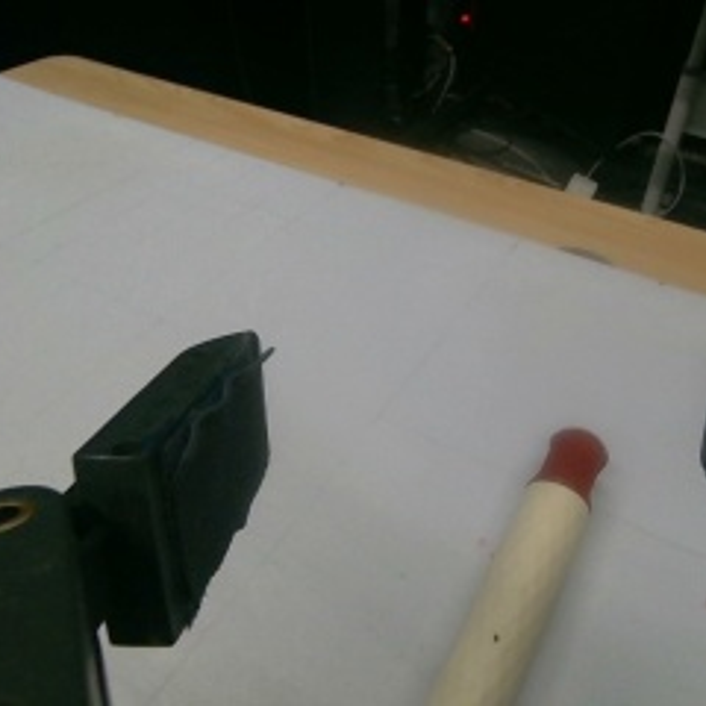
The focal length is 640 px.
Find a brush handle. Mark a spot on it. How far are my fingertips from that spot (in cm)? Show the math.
Where the fingertips would meet: pixel (484, 401), depth ≈ 11.2 cm
Brush handle: pixel (533, 560), depth ≈ 19.1 cm
Forward = object depth - fingertip depth = 19.1 - 11.2 = 7.9 cm
Right of the fingertips ≈ 2.1 cm
Down from the fingertips ≈ 5.3 cm
Total distance = √(forward² + right² + down²) = √(7.9² + 2.1² + 5.3²) = 9.7 cm
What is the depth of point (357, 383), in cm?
27.4
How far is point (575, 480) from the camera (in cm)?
21.3
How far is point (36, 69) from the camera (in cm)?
56.2
